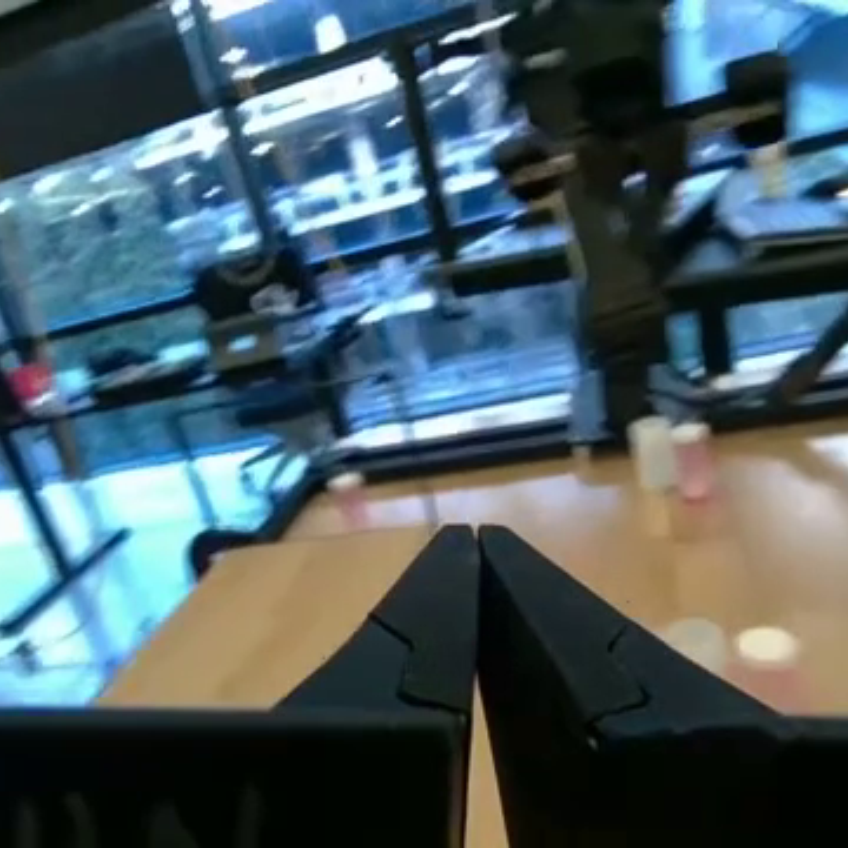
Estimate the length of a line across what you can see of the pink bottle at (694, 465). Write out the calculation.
Actual span ~ 6.6 cm
Opposite edges: (689, 425), (699, 500)
Apparent span = sqrt((699 - 689)**2 + (500 - 425)**2) = 76 px
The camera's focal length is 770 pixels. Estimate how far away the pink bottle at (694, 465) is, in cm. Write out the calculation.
Depth = focal length * actual span / apparent span = 770 * 6.6 / 76 = 66.9 cm
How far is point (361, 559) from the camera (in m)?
0.600
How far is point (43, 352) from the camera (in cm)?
317.2
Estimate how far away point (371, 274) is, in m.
2.889
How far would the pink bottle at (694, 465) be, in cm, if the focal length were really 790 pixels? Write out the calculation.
Depth = focal length * actual span / apparent span = 790 * 6.6 / 76 = 68.6 cm
